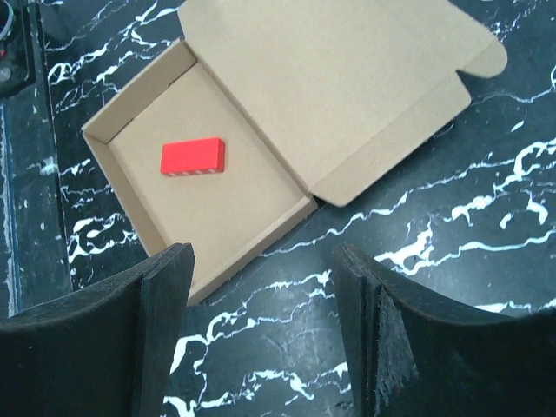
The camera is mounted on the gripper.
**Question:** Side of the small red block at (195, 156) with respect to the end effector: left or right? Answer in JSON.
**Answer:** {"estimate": "left"}

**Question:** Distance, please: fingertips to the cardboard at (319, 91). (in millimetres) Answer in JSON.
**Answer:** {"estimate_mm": 156}

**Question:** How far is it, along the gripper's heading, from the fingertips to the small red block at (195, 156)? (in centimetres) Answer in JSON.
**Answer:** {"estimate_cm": 14.7}

